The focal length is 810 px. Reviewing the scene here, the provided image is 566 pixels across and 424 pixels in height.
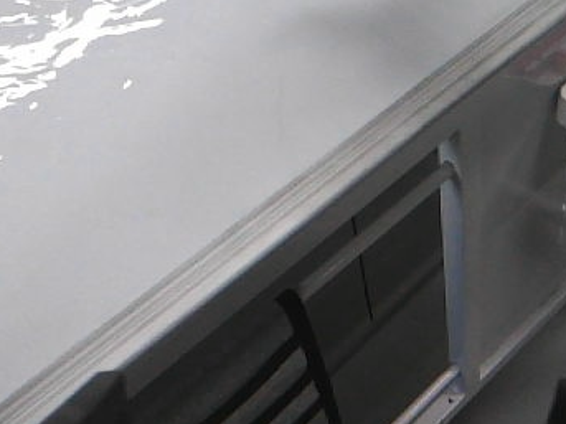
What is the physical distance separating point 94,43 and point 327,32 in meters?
0.104

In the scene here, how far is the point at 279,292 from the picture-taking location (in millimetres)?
454

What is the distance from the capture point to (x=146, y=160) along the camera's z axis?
33.4 centimetres

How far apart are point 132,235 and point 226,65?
81mm

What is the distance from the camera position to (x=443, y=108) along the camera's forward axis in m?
0.390

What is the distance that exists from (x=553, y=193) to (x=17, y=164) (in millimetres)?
465

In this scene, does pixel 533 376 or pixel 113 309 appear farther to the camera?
pixel 533 376

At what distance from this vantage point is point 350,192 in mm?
375

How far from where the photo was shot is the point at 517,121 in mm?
540

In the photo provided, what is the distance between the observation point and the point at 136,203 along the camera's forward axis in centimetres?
33.3

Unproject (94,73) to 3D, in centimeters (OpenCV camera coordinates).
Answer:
(-7.3, -5.4, 32.3)

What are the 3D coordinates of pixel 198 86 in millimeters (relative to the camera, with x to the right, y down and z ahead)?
(-35, -52, 341)

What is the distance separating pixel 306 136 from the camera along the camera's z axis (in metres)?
0.365

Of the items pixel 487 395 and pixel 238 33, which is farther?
pixel 487 395

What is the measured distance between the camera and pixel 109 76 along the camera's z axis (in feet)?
1.068

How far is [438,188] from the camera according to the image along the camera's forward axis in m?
0.522

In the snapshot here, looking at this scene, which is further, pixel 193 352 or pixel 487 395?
pixel 487 395

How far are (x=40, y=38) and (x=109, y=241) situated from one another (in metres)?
0.082

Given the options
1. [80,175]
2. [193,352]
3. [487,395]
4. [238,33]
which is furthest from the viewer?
[487,395]

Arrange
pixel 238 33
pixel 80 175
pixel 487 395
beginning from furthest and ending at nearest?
pixel 487 395 → pixel 238 33 → pixel 80 175

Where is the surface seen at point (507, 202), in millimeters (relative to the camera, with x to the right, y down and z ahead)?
(166, -7, 591)

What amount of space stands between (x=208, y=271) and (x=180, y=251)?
0.015 meters

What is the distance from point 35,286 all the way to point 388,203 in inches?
9.16
